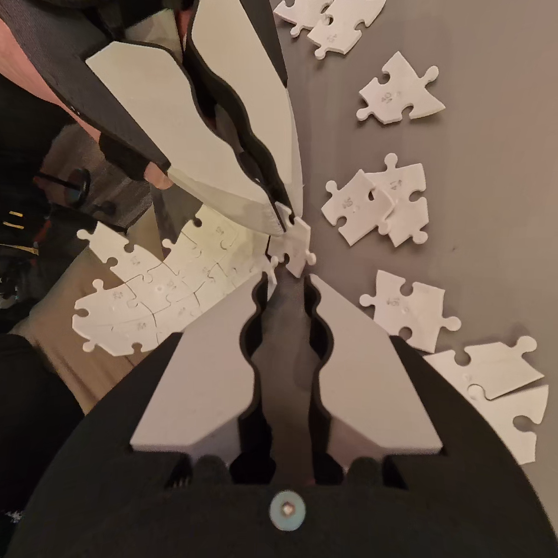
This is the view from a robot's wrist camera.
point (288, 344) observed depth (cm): 15.5
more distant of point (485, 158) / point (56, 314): point (56, 314)
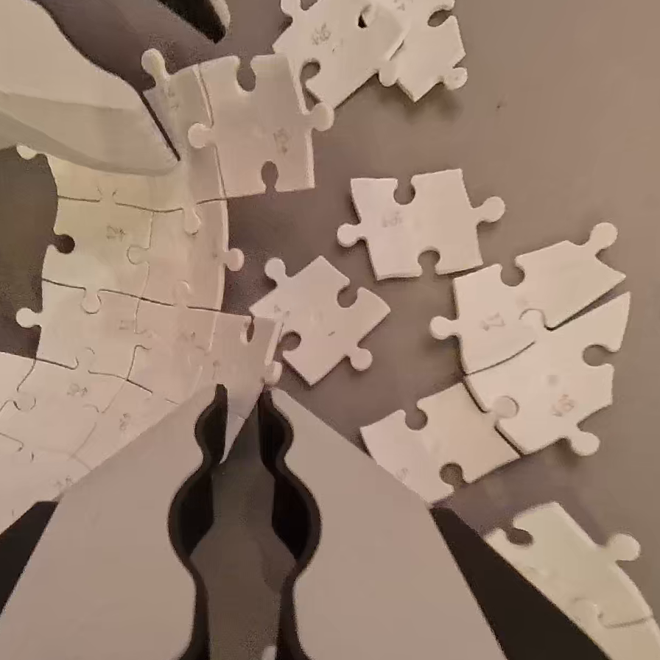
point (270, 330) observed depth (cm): 15.2
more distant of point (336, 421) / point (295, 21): point (295, 21)
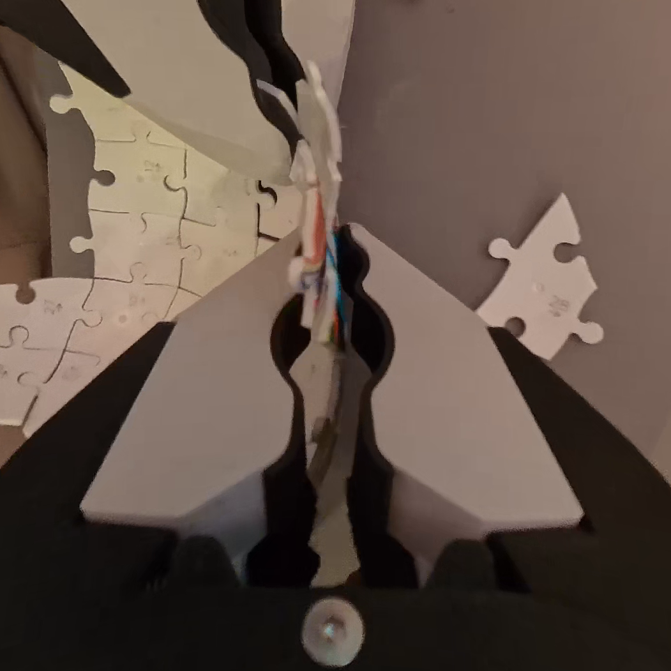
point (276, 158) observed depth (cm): 12.7
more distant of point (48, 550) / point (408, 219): point (408, 219)
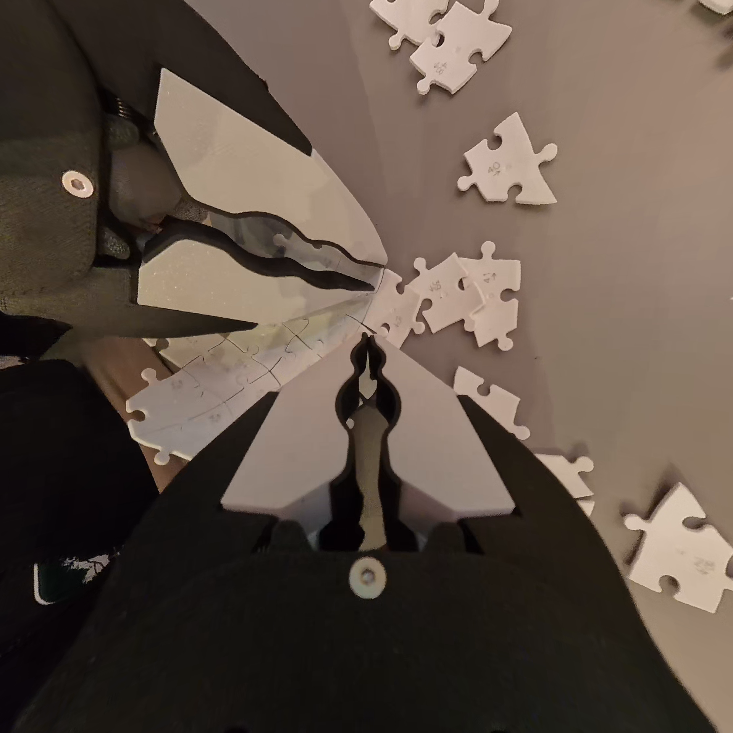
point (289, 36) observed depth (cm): 17.2
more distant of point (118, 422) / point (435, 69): point (118, 422)
